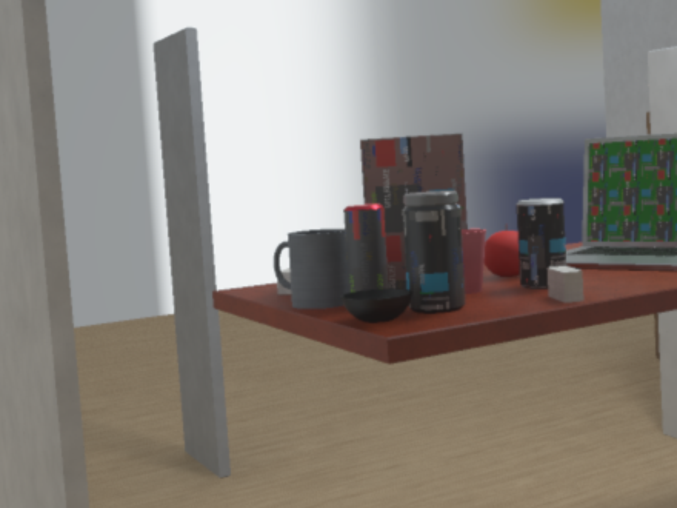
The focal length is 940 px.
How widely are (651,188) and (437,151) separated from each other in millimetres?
480

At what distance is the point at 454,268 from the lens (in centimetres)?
115.3

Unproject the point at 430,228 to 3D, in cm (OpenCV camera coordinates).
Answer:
(11.1, -3.1, 114.1)

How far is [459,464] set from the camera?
2.659m

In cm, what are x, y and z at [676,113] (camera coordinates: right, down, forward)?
(94.8, -39.5, 258.8)

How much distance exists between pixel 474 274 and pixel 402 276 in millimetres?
123

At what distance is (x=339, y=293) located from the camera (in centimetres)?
126.5

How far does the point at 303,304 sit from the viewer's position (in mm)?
1267

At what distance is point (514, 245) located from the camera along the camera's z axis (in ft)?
4.596

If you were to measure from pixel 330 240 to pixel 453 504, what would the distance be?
51.85 inches

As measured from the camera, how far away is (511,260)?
4.593ft

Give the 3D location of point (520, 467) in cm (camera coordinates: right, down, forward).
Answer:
(50.3, 58.8, 259.3)

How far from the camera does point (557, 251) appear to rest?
128.6cm

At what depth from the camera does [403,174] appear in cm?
135.7

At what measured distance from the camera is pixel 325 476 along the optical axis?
2.647m
